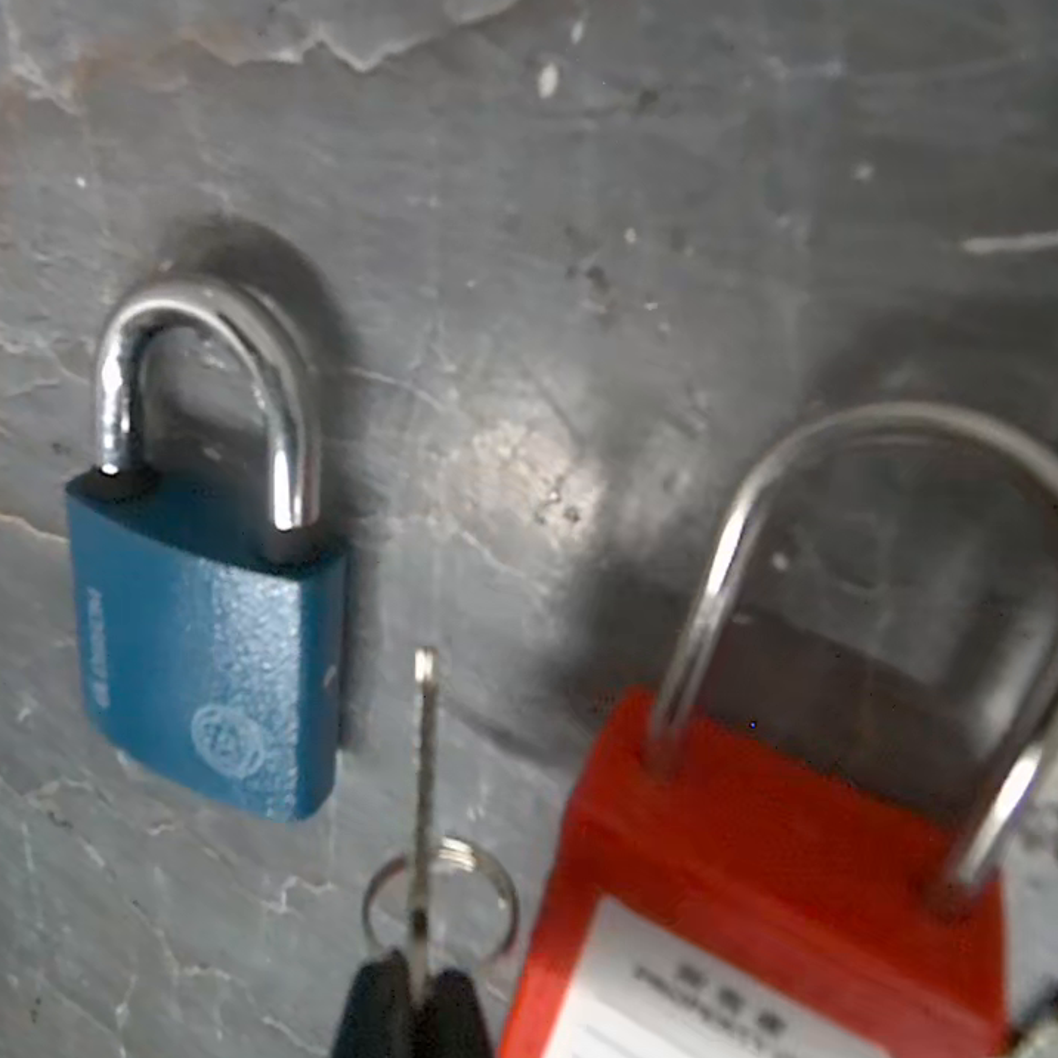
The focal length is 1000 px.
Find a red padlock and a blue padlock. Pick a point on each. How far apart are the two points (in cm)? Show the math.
Red padlock: pixel (755, 1026), depth: about 9.1 cm
Blue padlock: pixel (203, 588), depth: about 11.5 cm
Offset across the image: about 6.5 cm
Depth offset = 11.5 - 9.1 = 2.4 cm
Straight-line distance = sqrt(offset across the image^2 + depth offset^2) = sqrt(6.5^2 + 2.4^2) = 6.9 cm
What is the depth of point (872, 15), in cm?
7.8
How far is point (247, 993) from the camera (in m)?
0.17
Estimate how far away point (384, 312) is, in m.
0.11
